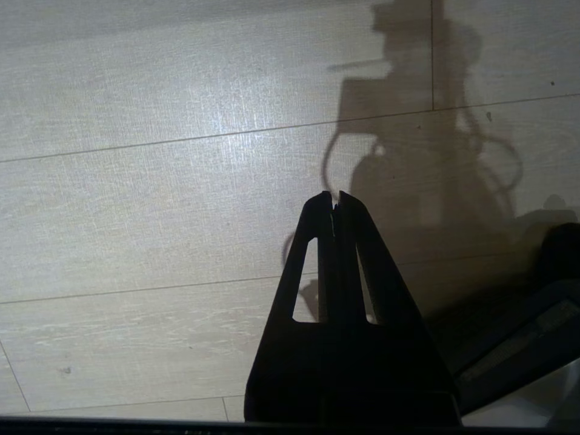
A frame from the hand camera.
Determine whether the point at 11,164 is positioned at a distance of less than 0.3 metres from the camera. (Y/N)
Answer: N
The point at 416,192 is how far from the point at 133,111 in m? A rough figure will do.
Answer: 0.36 metres
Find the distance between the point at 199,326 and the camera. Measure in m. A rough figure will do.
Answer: 0.56 metres
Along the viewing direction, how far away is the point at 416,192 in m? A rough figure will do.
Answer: 0.49 metres
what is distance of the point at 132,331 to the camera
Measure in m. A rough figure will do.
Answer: 0.57 metres
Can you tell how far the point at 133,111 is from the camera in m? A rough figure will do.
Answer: 0.47 metres
